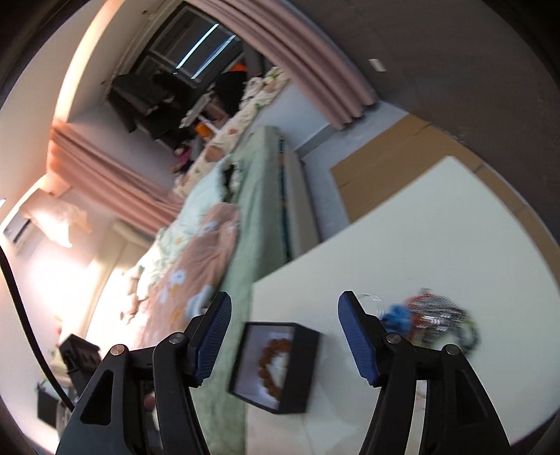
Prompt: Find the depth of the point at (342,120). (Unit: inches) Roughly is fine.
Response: Roughly 54 in from the viewpoint.

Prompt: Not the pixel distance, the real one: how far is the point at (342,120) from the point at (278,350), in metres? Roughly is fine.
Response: Best guess: 1.57 m.

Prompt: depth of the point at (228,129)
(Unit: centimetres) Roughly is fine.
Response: Around 154 cm.

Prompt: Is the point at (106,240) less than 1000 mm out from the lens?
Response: No.

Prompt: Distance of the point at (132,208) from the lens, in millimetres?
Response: The depth is 1876 mm.

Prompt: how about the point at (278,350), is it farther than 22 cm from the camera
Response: Yes.

